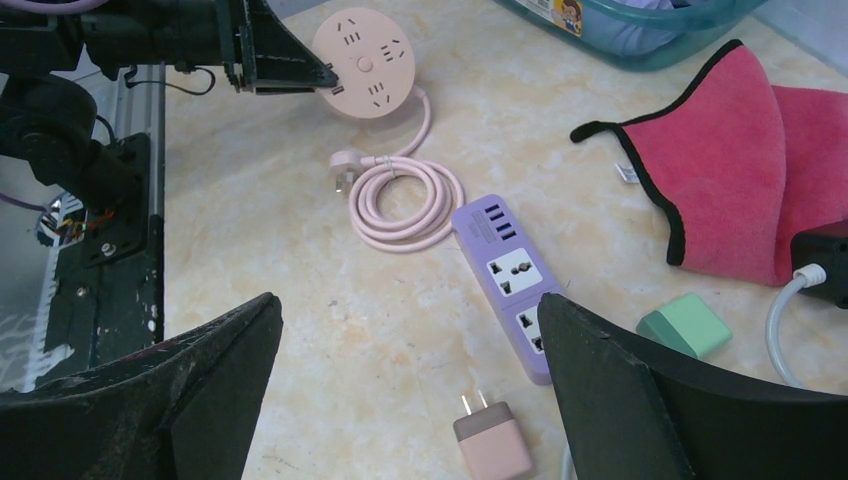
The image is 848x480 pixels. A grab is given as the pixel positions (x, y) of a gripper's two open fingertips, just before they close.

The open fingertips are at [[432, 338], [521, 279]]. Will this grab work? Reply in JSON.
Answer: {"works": false, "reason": "finger_hits_object"}

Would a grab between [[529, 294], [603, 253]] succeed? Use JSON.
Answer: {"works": false, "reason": "finger_hits_object"}

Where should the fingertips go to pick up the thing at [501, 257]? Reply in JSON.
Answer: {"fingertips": [[475, 303], [554, 268]]}

